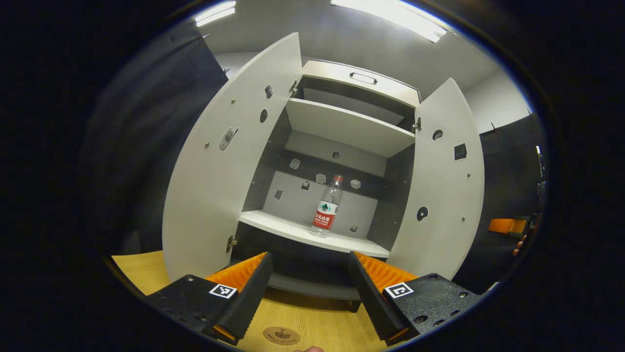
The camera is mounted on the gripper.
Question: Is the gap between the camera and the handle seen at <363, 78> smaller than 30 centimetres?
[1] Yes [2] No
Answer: [2]

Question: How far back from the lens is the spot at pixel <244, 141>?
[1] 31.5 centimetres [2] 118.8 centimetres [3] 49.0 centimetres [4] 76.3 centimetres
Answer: [1]

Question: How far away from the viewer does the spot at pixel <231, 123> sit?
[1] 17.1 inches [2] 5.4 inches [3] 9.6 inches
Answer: [3]

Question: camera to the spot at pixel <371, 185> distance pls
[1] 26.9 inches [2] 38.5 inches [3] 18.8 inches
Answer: [1]

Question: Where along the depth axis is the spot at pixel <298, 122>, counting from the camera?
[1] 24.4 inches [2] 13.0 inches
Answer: [1]

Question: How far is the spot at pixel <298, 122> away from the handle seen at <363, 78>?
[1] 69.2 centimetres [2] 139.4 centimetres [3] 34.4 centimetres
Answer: [3]

